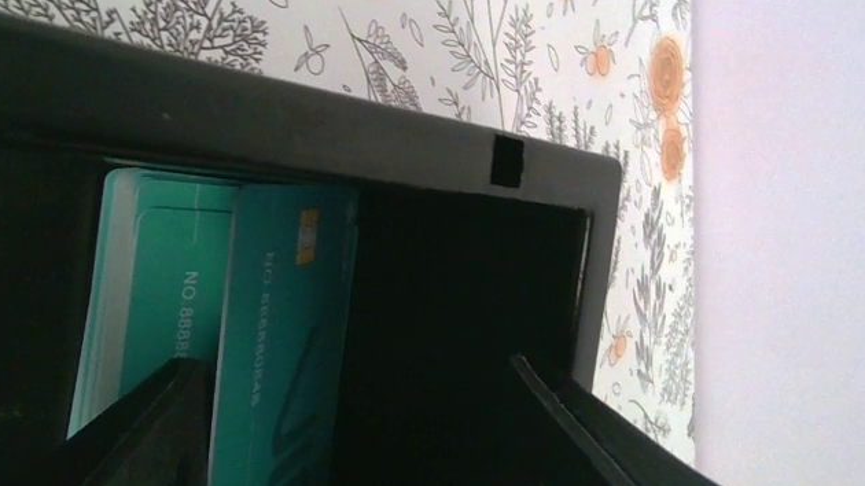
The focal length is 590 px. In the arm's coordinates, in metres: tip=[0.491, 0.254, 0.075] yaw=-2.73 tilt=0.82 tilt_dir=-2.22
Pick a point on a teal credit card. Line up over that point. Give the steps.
Teal credit card: at (294, 221)
Where the gripper would land: (251, 335)
Offset right in the picture ≈ 0.010 m
Offset up in the picture ≈ 0.023 m
Picture right, in the arm's axes = (cos(yaw), sin(yaw)) = (cos(-2.73), sin(-2.73)) = (-0.916, -0.400)
Picture up, in the arm's axes = (-sin(yaw), cos(yaw)) = (0.400, -0.916)
Move = offset right * picture right + offset up * picture up = 0.010 * (-0.916, -0.400) + 0.023 * (0.400, -0.916) = (0.000, -0.025) m
Target = tip + move = (0.491, 0.254) + (0.000, -0.025) = (0.491, 0.229) m
Distance to move = sqrt(0.000^2 + (-0.025)^2) = 0.025 m
Already lined up (within 0.02 m)? 0.025 >= 0.02, so no
